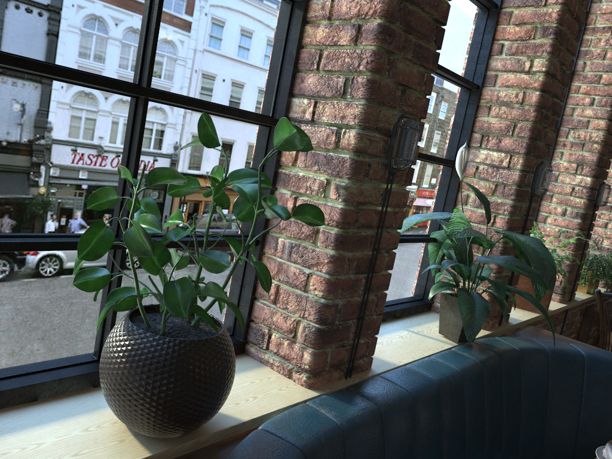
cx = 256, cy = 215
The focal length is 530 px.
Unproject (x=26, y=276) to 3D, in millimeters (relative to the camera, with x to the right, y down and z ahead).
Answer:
(-470, 124, 1079)

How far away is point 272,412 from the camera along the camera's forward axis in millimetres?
1240

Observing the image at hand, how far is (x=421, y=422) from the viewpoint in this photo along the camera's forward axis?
1.50m

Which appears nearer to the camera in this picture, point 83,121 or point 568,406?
point 83,121

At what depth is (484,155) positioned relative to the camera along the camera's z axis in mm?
2281

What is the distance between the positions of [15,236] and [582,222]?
3.15 m

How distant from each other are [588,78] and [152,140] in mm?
2930

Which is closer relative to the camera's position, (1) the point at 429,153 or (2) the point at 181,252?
(2) the point at 181,252

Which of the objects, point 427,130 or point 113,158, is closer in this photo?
point 113,158

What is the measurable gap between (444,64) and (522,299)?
142 centimetres

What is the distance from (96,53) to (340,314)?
88 cm

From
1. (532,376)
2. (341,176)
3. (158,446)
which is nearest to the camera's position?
(158,446)

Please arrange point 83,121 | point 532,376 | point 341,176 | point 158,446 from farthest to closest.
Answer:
point 532,376
point 341,176
point 83,121
point 158,446

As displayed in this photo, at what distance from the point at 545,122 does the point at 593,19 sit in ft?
4.38

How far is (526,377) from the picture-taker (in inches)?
82.0

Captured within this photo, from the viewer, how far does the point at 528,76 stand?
2.17 m

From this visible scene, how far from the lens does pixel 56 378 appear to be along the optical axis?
3.72 ft

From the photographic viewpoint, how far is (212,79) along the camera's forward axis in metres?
1.30

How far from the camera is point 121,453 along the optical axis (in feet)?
3.23

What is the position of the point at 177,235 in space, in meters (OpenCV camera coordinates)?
(-0.16, 0.04, 1.07)

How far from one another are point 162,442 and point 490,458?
1380 millimetres

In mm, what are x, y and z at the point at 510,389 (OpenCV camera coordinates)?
(970, 662, 2003)

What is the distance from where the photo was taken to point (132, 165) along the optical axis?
3.85 feet
